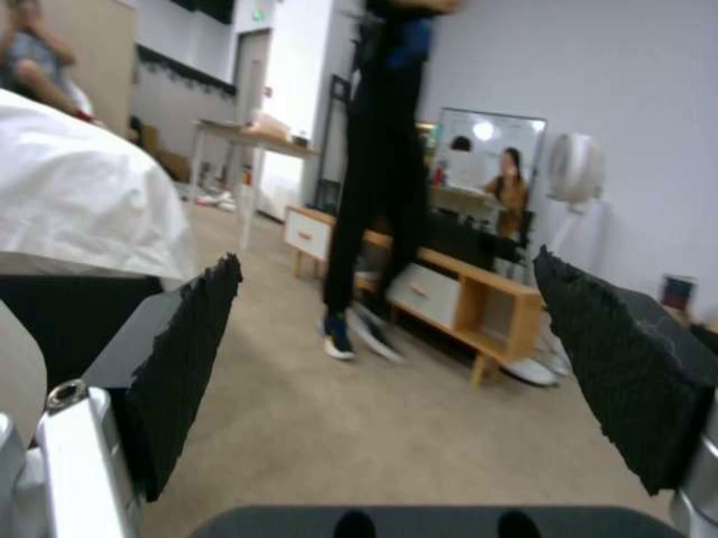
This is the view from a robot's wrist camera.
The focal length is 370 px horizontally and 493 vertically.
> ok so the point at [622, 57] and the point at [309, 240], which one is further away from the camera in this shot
point at [622, 57]
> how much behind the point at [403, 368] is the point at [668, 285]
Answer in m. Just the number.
1.5
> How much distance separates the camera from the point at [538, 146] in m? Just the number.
4.4
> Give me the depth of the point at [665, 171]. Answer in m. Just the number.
3.7
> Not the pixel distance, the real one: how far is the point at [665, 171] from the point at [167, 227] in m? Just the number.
4.7
